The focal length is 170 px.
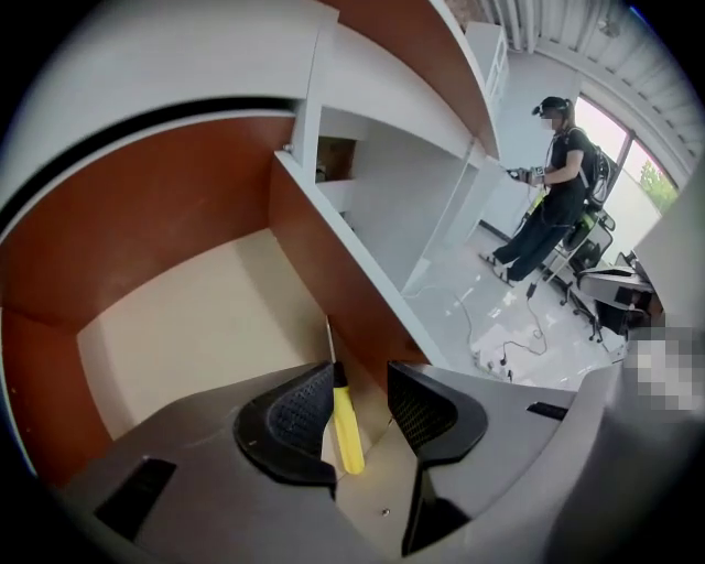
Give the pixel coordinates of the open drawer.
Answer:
(165, 331)

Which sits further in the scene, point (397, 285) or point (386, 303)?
point (397, 285)

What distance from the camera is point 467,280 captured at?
106.7 cm

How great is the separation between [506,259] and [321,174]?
63.05 inches

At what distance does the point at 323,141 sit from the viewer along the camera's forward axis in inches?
23.11

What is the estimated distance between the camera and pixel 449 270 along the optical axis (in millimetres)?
1091

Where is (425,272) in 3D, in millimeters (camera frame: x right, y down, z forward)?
(437, -51, 1015)

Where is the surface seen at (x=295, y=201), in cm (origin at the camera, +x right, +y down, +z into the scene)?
(-4.5, -5.8, 11.1)

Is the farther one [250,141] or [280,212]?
[280,212]

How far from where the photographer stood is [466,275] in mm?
1098

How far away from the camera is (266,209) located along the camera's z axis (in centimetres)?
14.6

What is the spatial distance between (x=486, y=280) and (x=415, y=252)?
0.923m

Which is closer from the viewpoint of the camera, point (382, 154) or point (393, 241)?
point (382, 154)

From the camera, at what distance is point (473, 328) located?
79.8 cm

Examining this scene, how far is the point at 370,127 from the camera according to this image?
515mm

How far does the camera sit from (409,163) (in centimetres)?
49.6

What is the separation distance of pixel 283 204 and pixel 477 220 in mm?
1518

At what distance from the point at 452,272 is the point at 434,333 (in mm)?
547
